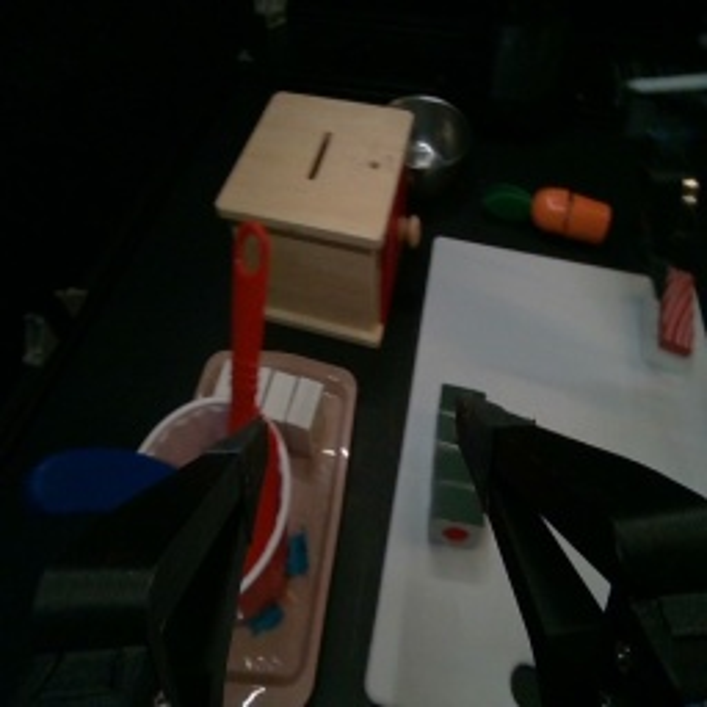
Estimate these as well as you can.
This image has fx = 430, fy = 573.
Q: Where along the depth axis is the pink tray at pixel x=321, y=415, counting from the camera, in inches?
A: Roughly 14.9 in
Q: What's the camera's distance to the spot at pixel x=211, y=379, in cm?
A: Roughly 41.2 cm
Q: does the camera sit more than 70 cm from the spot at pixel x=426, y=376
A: No
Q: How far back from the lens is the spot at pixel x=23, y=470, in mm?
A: Roughly 381 mm
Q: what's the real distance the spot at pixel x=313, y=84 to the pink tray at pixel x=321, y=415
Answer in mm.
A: Roughly 464 mm
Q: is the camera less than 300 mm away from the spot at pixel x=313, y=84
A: No
